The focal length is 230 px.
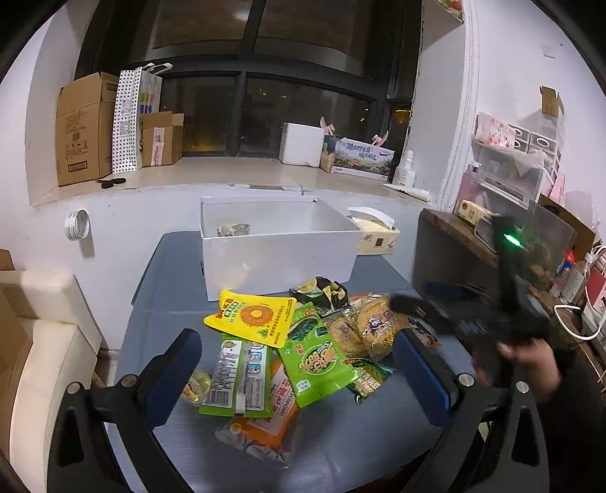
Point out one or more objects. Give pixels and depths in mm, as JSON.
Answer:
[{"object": "white box", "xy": [280, 262], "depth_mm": 384}, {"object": "green packets", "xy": [318, 360], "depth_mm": 260}, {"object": "worktop", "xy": [182, 303], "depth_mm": 354}]

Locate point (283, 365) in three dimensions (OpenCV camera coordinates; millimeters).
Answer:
(-19, 128, 273)

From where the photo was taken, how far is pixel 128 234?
1.714 ft

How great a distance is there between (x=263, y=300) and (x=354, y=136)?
3.635 feet

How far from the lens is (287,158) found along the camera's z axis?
0.904 metres

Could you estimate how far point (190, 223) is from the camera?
0.569 metres

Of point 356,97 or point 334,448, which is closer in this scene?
point 334,448

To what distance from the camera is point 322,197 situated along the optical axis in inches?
25.11

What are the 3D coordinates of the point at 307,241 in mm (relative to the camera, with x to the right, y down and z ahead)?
(15, -35, 382)

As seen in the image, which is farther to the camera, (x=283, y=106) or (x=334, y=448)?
(x=283, y=106)

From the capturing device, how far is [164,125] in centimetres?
63.4

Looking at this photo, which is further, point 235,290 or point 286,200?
point 286,200

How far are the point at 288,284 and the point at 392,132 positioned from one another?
1.068m

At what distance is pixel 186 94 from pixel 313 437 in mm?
1236

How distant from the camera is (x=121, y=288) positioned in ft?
1.955

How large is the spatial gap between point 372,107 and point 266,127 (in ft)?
1.926

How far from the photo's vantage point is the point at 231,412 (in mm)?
197

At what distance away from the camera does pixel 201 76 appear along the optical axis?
0.734 m
